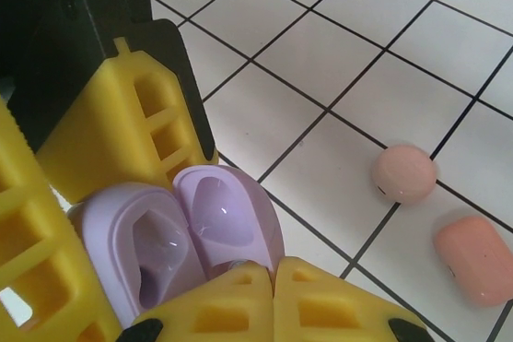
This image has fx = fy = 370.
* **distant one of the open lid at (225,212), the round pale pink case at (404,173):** the round pale pink case
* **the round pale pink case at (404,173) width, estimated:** 0.049 m
